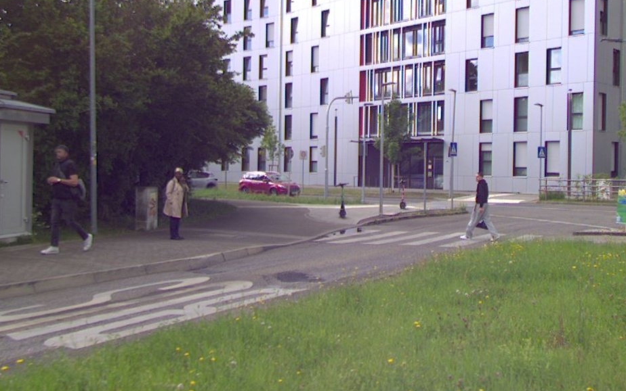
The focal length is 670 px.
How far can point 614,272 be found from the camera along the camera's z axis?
839 cm

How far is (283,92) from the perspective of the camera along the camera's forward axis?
60.9 m

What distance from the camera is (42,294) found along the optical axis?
8783 mm

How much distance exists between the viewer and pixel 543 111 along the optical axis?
41808 millimetres

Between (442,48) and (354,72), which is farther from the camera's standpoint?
(354,72)

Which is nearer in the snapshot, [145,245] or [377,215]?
[145,245]

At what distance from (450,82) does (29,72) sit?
3601 cm

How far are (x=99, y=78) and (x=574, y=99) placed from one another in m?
31.7

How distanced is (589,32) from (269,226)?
28161mm

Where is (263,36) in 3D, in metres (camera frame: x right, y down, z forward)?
(-4.61, -14.28, 62.40)

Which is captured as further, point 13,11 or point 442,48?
point 442,48

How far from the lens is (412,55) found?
4962 centimetres

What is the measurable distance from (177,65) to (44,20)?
13.0 feet

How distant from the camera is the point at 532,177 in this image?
4245 cm

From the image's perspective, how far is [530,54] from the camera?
42.4 meters

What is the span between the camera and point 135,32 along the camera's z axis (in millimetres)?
19950

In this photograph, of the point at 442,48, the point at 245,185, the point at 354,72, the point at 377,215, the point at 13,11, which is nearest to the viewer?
the point at 13,11

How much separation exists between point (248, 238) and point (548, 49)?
31.7 meters

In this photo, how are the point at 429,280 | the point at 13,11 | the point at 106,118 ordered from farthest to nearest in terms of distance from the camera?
the point at 106,118
the point at 13,11
the point at 429,280

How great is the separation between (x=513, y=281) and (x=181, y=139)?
1470cm

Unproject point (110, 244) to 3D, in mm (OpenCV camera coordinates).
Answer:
(-3750, 866, 12616)

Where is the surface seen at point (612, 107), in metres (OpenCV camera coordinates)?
(18.42, -5.18, 40.79)

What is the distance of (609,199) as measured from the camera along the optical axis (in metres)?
32.5
